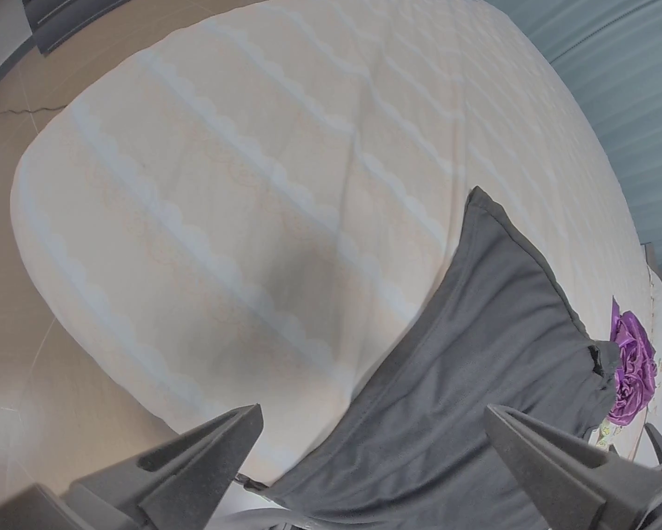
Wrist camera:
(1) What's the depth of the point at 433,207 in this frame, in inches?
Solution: 8.4
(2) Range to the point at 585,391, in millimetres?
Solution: 249
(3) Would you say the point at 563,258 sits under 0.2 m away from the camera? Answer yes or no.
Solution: No
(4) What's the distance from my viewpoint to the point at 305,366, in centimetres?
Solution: 15.6
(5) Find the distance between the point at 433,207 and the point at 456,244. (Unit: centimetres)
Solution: 4.1
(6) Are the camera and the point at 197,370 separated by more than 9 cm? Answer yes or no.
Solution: Yes
